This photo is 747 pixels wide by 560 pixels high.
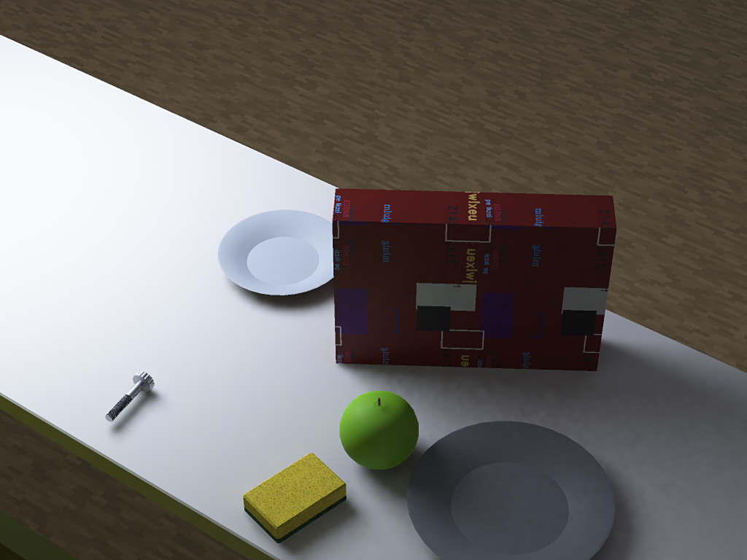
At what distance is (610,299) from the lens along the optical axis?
291.4 centimetres

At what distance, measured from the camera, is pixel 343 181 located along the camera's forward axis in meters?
3.182

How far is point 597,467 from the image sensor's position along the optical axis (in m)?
1.550

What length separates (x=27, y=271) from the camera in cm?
179.9

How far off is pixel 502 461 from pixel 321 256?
0.377m

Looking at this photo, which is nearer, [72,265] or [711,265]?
[72,265]

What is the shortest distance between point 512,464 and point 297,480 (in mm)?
225

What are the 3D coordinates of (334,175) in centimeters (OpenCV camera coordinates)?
(-8.2, -22.1, 319.9)

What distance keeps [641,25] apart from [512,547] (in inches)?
92.91

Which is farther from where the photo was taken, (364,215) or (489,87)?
(489,87)

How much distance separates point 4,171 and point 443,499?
77.1cm

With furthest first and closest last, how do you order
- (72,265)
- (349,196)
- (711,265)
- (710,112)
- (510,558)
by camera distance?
(710,112) → (711,265) → (72,265) → (349,196) → (510,558)

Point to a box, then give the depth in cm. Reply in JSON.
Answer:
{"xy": [471, 278], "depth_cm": 158.9}

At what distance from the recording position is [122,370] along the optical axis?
5.504 feet

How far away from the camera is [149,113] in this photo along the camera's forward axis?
6.673 feet

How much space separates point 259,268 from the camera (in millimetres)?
1796

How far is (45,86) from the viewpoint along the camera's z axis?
81.91 inches

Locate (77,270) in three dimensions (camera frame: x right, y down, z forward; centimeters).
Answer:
(-35.2, -1.1, 180.0)
